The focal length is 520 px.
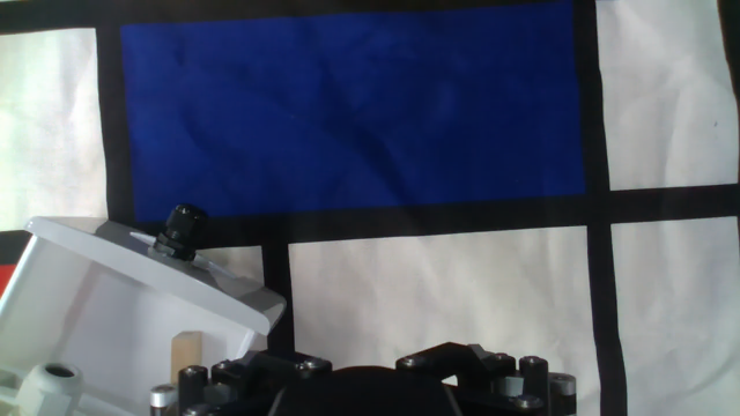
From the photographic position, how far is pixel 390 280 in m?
0.423

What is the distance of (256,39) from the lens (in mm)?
422

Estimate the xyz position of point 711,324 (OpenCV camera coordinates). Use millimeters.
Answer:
(275, 98, 427)

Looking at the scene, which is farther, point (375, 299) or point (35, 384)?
point (375, 299)

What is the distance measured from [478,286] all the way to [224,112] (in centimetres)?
24.8

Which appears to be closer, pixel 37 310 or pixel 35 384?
pixel 35 384

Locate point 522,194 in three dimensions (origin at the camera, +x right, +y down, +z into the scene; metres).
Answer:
(0.121, -0.007, 0.425)

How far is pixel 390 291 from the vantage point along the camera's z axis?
0.423 meters

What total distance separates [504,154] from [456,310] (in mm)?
133

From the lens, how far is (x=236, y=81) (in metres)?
0.422

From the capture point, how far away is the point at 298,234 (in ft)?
1.385

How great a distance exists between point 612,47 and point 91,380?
0.495 metres

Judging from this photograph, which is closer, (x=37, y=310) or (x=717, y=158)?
(x=37, y=310)

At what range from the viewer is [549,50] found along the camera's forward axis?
426 millimetres

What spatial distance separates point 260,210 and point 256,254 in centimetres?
3.6

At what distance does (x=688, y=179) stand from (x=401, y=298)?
0.253m

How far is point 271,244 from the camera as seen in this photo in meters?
0.422

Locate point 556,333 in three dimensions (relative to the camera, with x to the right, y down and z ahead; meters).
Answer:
(0.149, 0.106, 0.425)

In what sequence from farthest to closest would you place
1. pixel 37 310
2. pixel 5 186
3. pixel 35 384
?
pixel 5 186 > pixel 37 310 > pixel 35 384

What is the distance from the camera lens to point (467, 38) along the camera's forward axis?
16.75 inches

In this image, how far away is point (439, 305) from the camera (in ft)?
1.391

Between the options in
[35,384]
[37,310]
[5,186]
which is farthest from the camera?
[5,186]

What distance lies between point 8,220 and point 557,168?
442 mm
